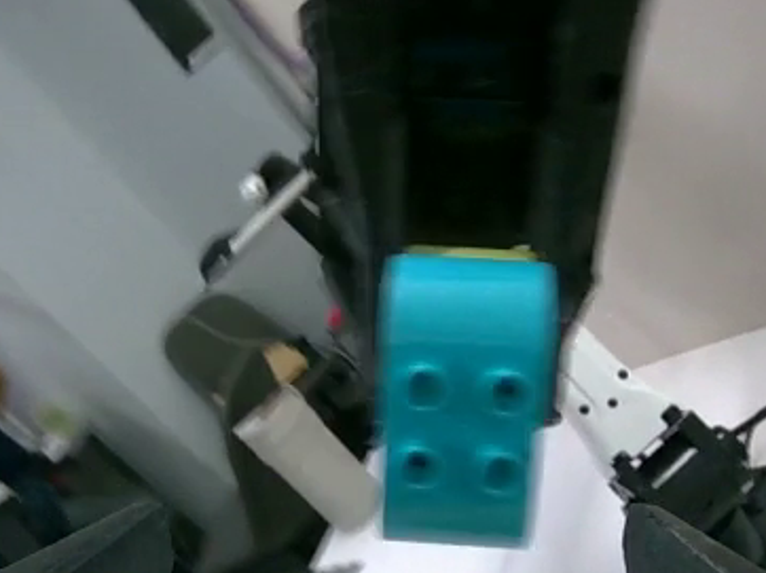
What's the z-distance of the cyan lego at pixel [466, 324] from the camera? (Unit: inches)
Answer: 6
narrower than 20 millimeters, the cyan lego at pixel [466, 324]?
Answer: Nope.
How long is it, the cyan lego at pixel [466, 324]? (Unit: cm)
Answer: 6
